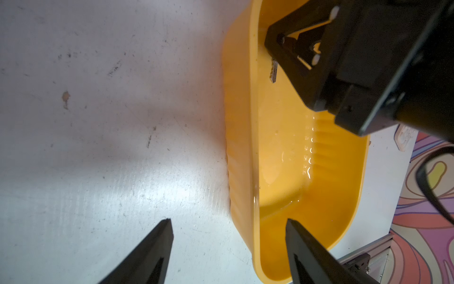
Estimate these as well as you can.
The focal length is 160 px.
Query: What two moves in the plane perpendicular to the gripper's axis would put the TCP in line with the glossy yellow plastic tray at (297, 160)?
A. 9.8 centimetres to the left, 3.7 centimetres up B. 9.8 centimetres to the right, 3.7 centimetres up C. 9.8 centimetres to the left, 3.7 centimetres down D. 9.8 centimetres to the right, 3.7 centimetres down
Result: D
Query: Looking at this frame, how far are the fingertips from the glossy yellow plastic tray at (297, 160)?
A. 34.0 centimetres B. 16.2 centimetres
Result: B
